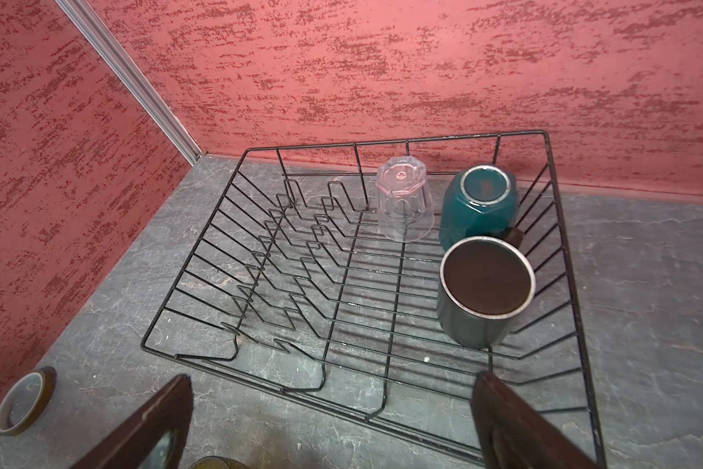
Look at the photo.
I need to center on the black mug seen at (486, 288). Shift left or right? Answer: Right
From the wrist camera, does the teal mug seen at (479, 200) show up left or right of the gripper? Answer: Right
How much farther forward along the tool axis is the black mug seen at (486, 288) than the fingertips (centimeters)? Answer: 15.0 cm
